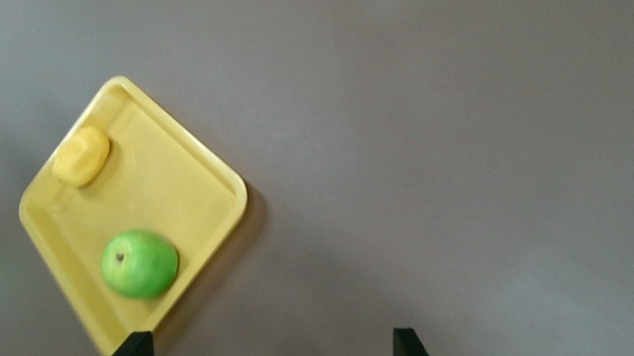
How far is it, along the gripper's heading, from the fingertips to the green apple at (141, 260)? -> Looks like 28.2 cm.
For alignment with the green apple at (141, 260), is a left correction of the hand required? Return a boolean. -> true
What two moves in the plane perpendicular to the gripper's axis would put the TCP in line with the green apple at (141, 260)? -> Move 16.3 cm to the left and 5.3 cm down.
